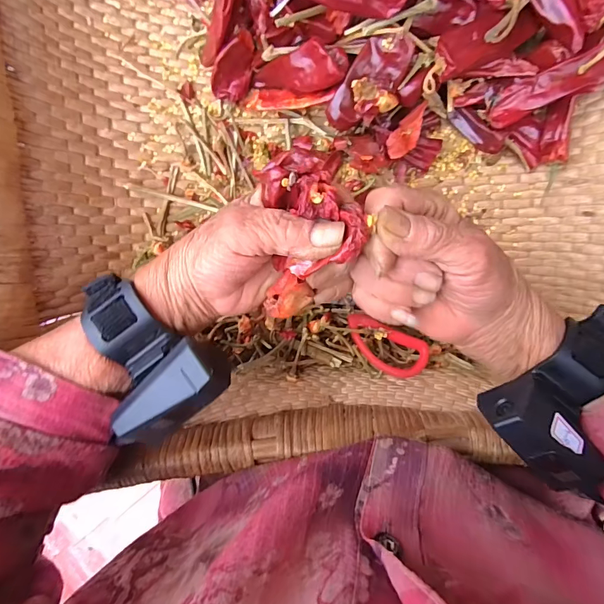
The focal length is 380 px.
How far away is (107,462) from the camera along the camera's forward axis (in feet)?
0.79

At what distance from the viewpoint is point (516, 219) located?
0.33m

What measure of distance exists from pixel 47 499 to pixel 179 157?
26.9 centimetres

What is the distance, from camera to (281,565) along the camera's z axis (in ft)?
0.57

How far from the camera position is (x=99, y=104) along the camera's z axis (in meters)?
0.31

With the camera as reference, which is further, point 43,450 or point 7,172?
point 7,172

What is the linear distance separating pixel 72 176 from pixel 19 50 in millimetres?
86

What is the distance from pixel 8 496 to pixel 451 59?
37.0cm

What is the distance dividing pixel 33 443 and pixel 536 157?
1.325 ft

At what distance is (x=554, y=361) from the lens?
0.698 feet

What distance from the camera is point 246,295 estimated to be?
0.764 ft

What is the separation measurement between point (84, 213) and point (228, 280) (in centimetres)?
17.8

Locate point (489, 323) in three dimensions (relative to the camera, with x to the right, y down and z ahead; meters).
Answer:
(0.109, 0.012, 0.217)

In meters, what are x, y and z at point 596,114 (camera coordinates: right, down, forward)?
(0.230, -0.146, 0.287)

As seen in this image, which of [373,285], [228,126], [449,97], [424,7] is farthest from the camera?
[228,126]

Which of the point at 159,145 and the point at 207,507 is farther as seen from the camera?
the point at 159,145

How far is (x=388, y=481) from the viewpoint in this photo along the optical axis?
22.0 cm

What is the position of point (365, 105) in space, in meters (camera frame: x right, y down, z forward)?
(0.047, -0.146, 0.277)

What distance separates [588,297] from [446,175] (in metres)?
0.15

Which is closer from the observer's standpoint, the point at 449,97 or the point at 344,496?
the point at 344,496

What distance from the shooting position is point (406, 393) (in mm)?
313

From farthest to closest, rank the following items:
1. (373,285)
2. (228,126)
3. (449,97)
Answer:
(228,126), (449,97), (373,285)

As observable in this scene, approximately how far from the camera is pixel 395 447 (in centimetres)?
23.5
